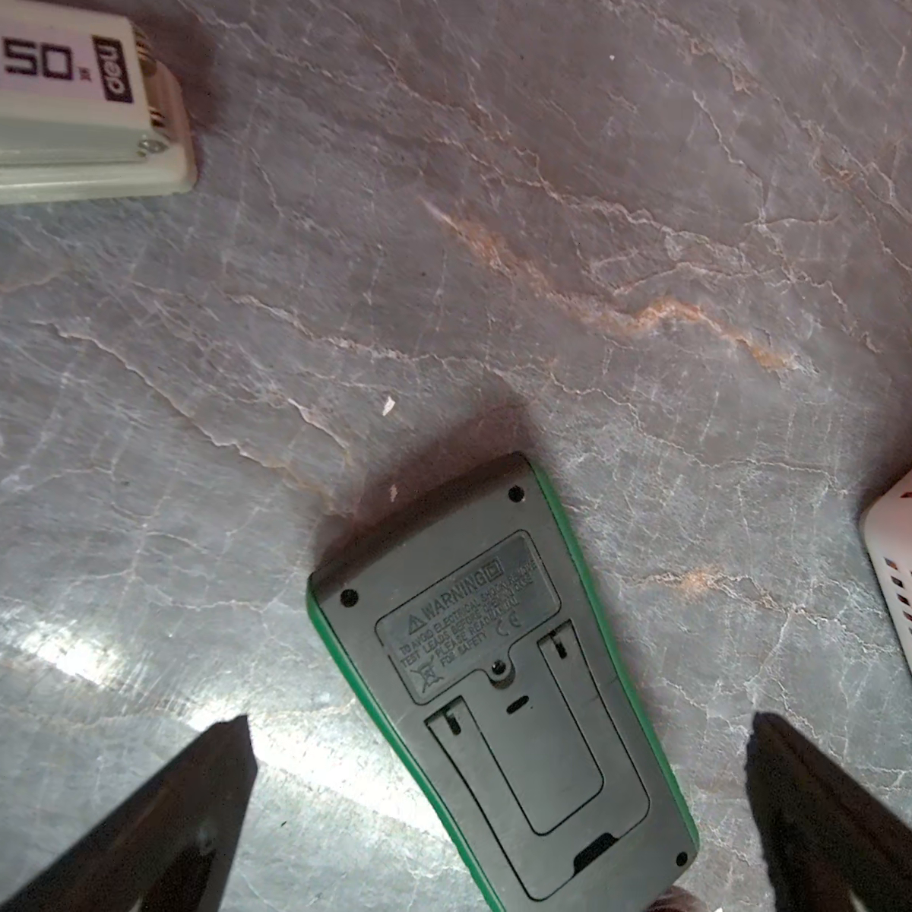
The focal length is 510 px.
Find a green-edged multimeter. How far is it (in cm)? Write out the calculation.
Pixel: (457, 612)
Edges: (410, 771), (618, 655)
Size in the image = sqrt((618 - 410)^2 + (771 - 655)^2) = 238 px
Real size: about 7.8 cm
Depth = focal length * real size / size in the image = 510 * 7.8 / 238 = 16.7 cm
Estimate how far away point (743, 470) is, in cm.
23.4
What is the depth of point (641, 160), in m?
0.202
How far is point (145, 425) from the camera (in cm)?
15.7
